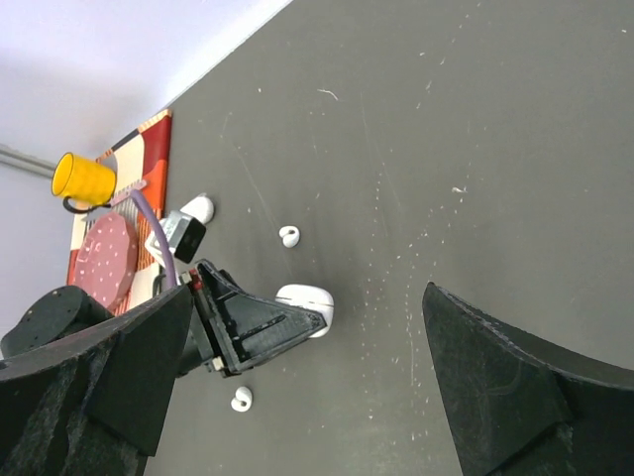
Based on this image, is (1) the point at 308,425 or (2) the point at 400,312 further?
(1) the point at 308,425

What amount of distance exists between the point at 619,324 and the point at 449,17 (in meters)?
0.330

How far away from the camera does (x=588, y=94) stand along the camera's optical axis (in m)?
0.306

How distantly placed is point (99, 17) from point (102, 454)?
0.697 metres

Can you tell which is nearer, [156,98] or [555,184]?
[555,184]

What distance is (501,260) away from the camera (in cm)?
31.6

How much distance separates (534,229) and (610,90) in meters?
0.121

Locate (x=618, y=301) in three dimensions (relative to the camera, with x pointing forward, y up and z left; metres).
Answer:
(0.265, -0.042, -0.208)

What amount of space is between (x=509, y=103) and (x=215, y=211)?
15.51 inches

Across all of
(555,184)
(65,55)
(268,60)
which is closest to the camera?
(555,184)

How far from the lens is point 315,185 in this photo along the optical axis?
457 millimetres

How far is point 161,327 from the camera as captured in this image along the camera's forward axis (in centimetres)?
12.0

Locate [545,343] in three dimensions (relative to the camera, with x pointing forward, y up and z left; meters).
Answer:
(0.093, -0.025, -0.055)

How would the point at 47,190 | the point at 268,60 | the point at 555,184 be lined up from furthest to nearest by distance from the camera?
the point at 47,190
the point at 268,60
the point at 555,184

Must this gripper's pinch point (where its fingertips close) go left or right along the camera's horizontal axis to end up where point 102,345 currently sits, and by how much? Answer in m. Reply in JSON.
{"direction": "left", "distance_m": 0.045}

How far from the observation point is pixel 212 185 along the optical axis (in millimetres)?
580

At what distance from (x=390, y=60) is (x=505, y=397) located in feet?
1.389

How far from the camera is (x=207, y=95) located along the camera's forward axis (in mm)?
649

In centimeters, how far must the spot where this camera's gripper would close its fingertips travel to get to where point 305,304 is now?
19.7

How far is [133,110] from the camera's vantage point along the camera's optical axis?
772 millimetres

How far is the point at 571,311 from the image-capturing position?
27.9 centimetres

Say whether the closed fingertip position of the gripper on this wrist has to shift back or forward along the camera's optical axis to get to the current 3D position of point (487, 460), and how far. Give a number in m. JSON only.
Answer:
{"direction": "back", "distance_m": 0.054}

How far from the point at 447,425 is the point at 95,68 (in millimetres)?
756

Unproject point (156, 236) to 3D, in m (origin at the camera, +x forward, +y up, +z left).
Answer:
(0.343, 0.004, 0.143)

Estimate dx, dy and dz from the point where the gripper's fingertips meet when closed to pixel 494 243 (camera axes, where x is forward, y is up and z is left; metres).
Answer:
(0.173, 0.018, -0.152)

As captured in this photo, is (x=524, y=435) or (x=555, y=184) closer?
(x=524, y=435)

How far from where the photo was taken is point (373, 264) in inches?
15.20
